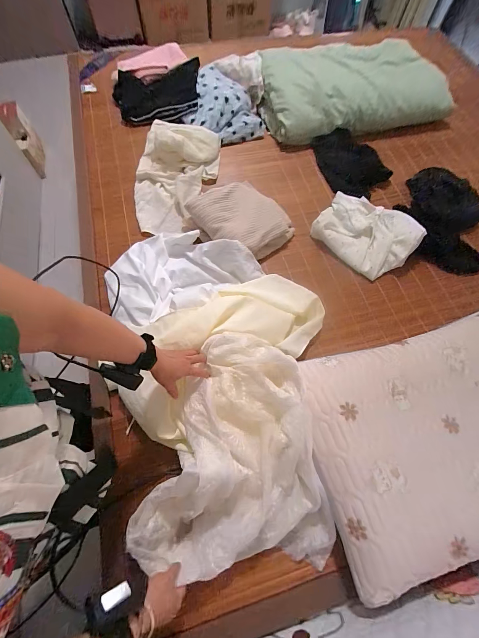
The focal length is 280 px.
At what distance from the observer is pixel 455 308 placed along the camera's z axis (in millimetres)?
761

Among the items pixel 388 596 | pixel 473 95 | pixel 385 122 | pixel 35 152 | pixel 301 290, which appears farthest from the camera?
pixel 35 152

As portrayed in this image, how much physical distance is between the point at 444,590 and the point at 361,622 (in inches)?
6.16

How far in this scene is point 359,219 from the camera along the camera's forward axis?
33.10 inches

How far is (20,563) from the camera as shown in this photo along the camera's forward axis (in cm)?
17.8

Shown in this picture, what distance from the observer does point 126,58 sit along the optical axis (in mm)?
1109

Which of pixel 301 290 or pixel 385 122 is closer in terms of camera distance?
pixel 301 290

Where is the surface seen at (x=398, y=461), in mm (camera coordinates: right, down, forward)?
(297, 266, 523)

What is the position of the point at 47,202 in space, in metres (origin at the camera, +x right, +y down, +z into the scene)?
(-1.032, -0.627, 1.507)

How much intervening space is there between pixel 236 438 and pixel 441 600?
0.42 metres

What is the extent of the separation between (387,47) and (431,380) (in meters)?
1.29

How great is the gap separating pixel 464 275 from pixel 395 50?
945 mm

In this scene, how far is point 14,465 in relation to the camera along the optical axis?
7.11 inches

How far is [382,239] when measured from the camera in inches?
31.91

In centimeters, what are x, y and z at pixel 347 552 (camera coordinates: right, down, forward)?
(18.7, 40.3, 48.4)

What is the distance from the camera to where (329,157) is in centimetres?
96.0

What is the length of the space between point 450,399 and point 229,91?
1171 millimetres

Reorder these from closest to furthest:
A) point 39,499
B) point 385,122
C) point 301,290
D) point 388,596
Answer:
1. point 39,499
2. point 388,596
3. point 301,290
4. point 385,122

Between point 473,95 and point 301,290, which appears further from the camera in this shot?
point 473,95

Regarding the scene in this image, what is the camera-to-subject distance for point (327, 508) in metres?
0.52

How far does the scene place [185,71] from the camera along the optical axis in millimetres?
1116

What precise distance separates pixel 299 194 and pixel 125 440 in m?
0.89
